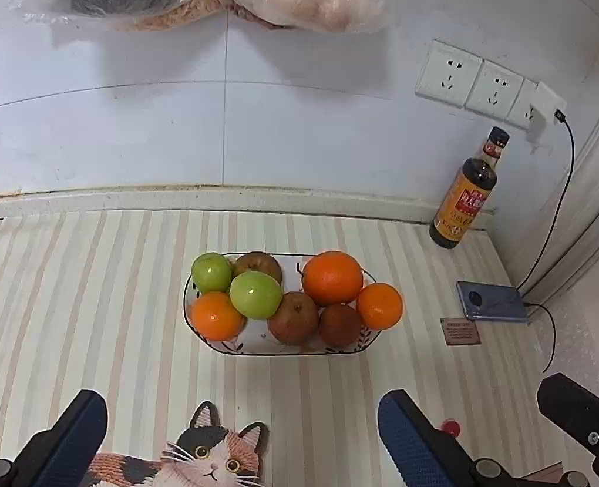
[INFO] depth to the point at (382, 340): 491mm
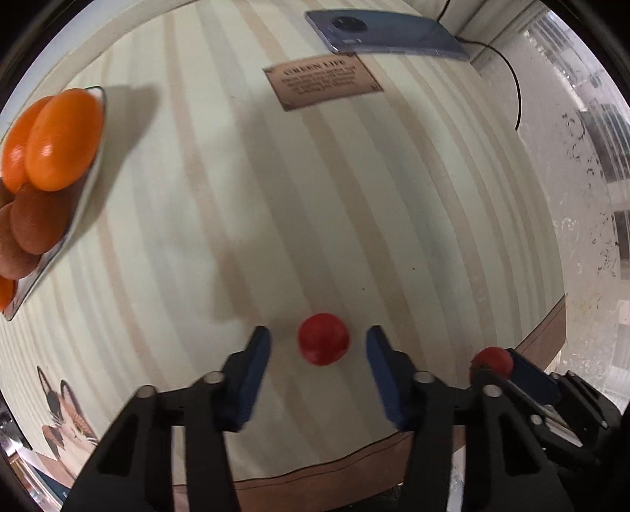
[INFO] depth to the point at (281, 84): 127mm
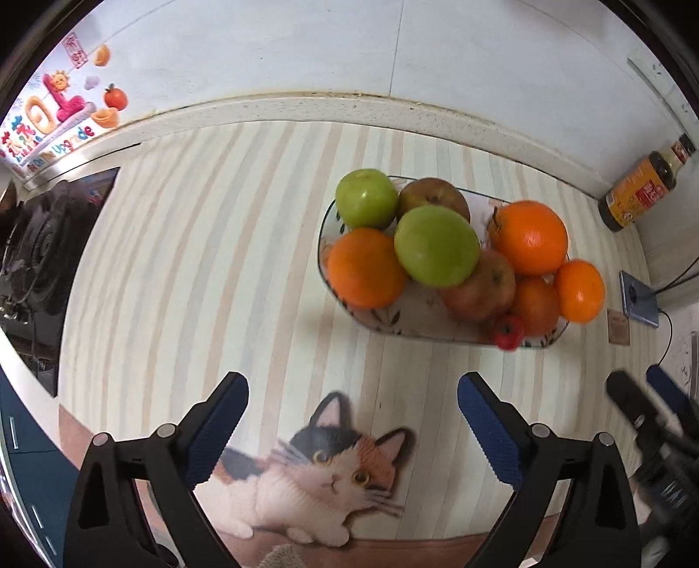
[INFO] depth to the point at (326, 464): 200mm
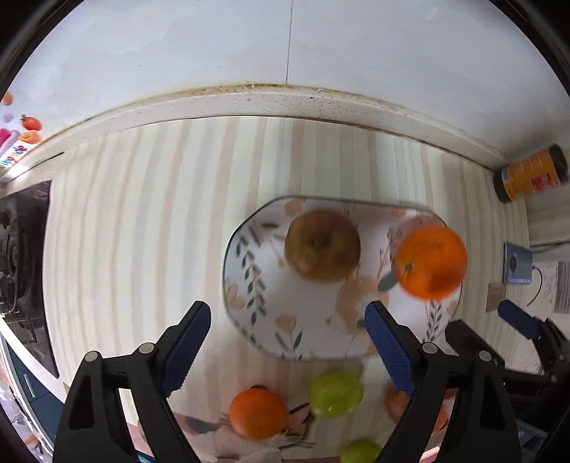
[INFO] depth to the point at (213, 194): 228mm
